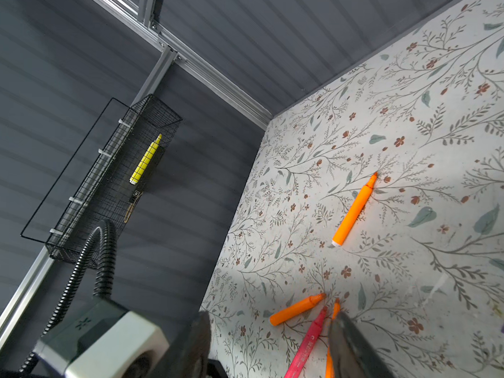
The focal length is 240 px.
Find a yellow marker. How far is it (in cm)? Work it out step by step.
Pixel: (148, 155)
Edges: (131, 184), (160, 134)
Size in the image = √((160 - 131)² + (184 - 134)²) = 58 px
True size ≈ 12.3 cm
Depth = focal length × true size / size in the image = 240 × 12.3 / 58 = 50.9 cm
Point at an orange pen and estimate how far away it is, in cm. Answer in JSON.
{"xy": [308, 302], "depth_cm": 35.8}
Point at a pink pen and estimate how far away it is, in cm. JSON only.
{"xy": [291, 377], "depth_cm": 32.5}
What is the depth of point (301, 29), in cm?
57.5
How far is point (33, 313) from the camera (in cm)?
52.0
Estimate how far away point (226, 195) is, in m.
0.795
